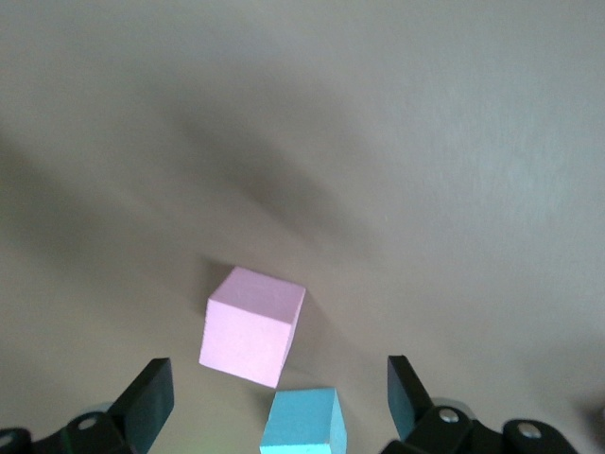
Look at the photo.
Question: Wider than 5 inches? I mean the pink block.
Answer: no

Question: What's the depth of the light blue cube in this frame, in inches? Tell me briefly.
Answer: Depth: 11.8 inches.

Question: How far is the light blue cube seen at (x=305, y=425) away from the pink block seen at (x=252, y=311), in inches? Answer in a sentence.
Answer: I get 4.7 inches.

